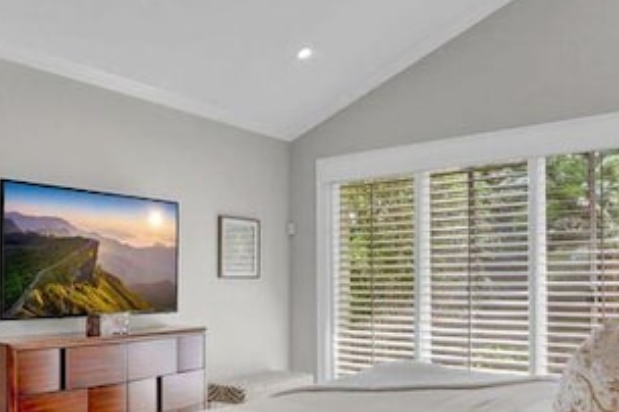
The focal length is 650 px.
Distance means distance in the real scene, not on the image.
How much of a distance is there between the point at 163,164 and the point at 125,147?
376 millimetres

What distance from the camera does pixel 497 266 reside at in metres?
4.91

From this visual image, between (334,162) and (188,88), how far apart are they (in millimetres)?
1559

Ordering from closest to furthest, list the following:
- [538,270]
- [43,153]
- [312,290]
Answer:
[43,153] < [538,270] < [312,290]

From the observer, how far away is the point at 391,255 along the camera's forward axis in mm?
5427

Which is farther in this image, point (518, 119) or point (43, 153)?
point (518, 119)

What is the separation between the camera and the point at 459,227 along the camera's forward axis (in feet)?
16.8

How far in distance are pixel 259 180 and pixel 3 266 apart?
259cm

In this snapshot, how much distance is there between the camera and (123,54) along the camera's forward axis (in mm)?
4196

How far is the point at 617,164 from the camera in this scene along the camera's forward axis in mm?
4543

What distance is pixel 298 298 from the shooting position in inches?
233

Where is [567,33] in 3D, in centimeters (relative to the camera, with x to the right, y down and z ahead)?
(171, -114, 479)

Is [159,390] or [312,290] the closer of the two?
[159,390]

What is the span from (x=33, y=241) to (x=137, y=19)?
1.48 m

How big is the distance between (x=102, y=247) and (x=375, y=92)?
2676mm

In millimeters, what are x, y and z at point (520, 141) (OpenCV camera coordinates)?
(1461, -429, 4862)

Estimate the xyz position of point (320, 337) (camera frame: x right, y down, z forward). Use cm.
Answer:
(9, 118, 571)

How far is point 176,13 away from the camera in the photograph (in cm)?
405

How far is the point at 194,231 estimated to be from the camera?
5015 millimetres

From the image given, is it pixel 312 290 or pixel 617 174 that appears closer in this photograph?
pixel 617 174

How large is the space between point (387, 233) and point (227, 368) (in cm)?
173

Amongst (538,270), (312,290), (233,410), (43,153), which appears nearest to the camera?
(233,410)

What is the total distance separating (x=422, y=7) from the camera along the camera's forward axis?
4.87 metres
